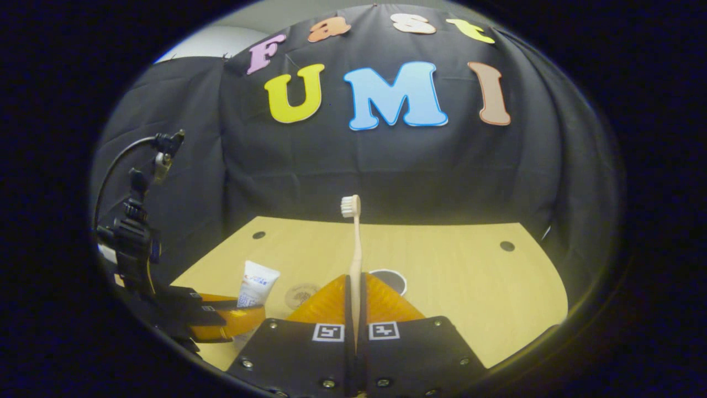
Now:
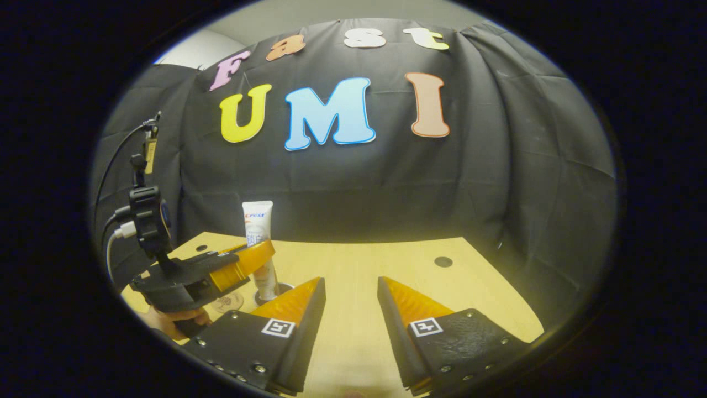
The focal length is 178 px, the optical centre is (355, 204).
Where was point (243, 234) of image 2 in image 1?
[304, 217]
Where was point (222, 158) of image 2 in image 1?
[274, 139]
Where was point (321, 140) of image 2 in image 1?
[391, 121]
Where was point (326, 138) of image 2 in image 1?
[396, 119]
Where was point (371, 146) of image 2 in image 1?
[443, 130]
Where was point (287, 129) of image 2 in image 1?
[350, 108]
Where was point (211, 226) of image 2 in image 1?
[266, 210]
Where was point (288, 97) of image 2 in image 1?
[347, 77]
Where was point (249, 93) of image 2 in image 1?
[299, 73]
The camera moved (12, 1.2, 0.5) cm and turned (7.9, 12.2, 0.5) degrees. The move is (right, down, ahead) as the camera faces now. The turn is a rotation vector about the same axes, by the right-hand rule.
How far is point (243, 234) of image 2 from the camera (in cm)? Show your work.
Match in image 1: (304, 217)
Lens distortion: too large to triangulate
Depth ≈ 74.7 cm
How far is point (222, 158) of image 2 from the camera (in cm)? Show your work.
Match in image 1: (274, 139)
Lens distortion: too large to triangulate
Depth ≈ 65.5 cm
